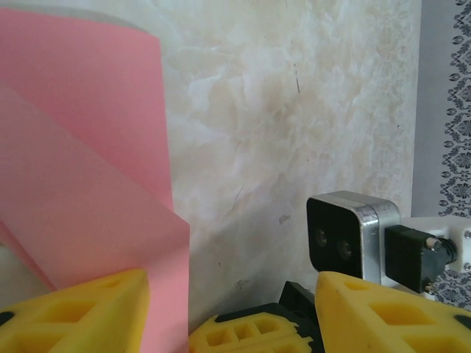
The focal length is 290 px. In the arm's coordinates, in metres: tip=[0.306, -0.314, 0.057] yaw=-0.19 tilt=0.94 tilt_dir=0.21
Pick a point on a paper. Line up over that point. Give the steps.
Paper: at (82, 184)
Spot straight below the gripper: (187, 266)
Gap right in the picture ~ -0.032 m
Gap up in the picture ~ 0.033 m
Picture right, in the arm's axes = (cos(yaw), sin(yaw)) = (cos(-0.19), sin(-0.19)) = (0.982, -0.189)
Picture up, in the arm's axes = (-sin(yaw), cos(yaw)) = (0.189, 0.982)
Move = gap right * picture right + gap up * picture up = -0.032 * (0.982, -0.189) + 0.033 * (0.189, 0.982) = (-0.025, 0.038) m
New position = tip + move = (0.306, -0.314) + (-0.025, 0.038) = (0.281, -0.276) m
Length of the move = sqrt((-0.025)**2 + 0.038**2) = 0.045 m
Lined up before moving (within 0.02 m)? 0.045 >= 0.02, so no
